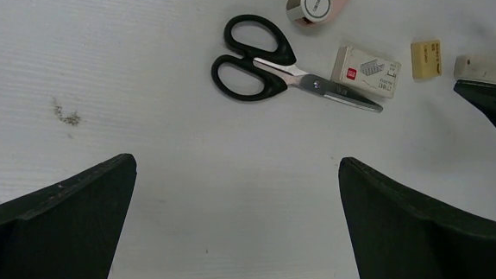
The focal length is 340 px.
The estimated width of the beige eraser seen at column 426, row 53 is 2.4 cm.
